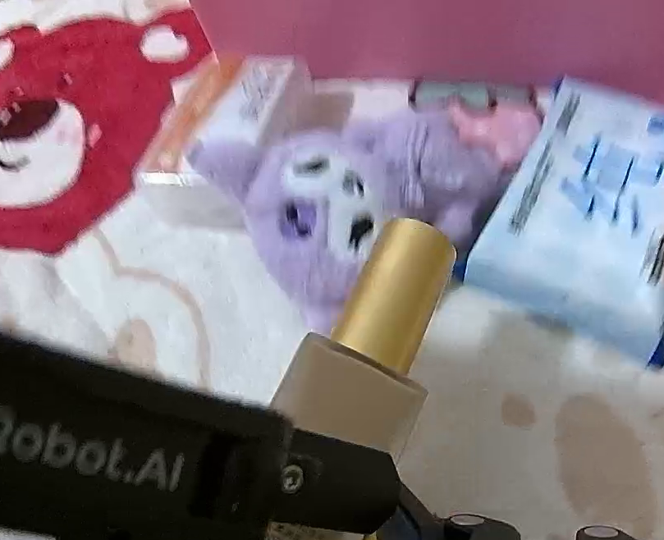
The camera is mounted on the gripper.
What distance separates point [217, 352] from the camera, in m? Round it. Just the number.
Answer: 0.23
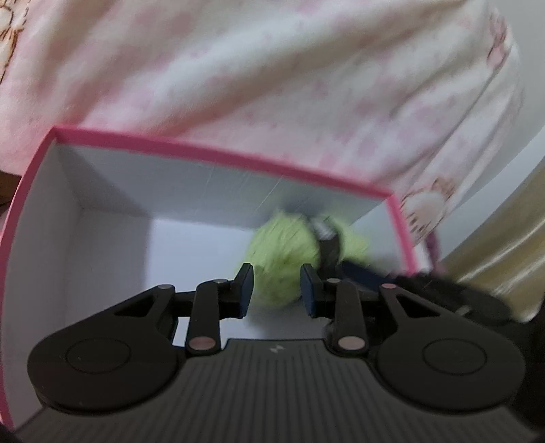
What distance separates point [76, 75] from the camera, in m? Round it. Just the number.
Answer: 0.11
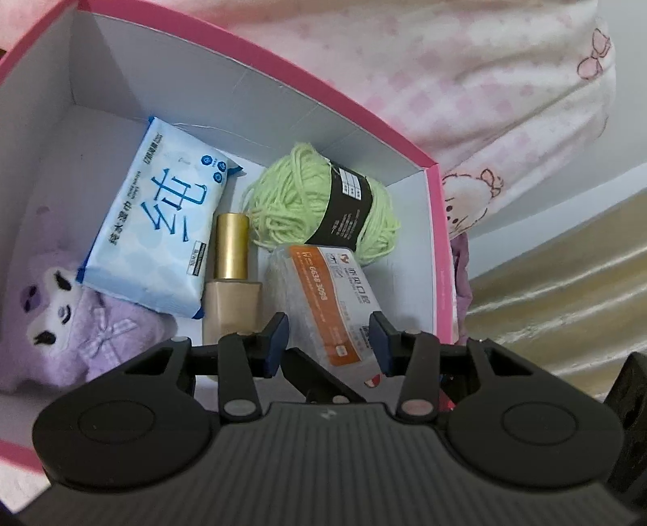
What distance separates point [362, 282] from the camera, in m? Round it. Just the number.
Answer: 0.18
